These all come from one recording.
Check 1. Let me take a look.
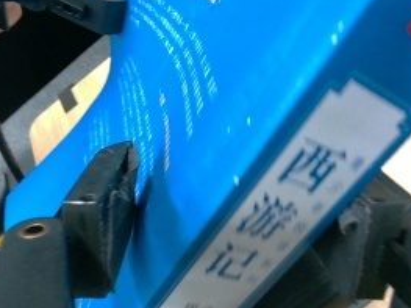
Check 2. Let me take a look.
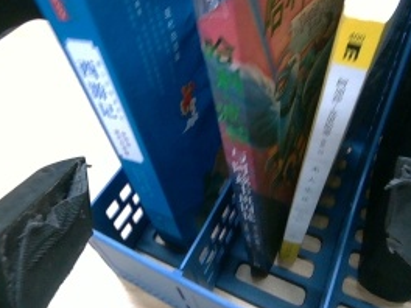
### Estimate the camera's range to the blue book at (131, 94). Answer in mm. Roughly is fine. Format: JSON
{"result_mm": 174}

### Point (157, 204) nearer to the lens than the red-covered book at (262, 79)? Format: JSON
{"result": false}

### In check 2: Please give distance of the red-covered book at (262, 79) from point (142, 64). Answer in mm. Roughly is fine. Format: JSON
{"result_mm": 62}

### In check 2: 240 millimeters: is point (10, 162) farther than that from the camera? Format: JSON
{"result": true}

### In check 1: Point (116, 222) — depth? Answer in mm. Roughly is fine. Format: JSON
{"result_mm": 75}

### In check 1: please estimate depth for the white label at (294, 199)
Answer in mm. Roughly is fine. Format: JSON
{"result_mm": 66}

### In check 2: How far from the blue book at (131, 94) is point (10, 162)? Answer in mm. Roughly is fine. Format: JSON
{"result_mm": 302}

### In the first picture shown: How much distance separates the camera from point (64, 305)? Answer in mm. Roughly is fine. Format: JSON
{"result_mm": 49}

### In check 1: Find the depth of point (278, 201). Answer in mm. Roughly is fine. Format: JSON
{"result_mm": 65}

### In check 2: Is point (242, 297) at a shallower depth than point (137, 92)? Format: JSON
{"result": false}

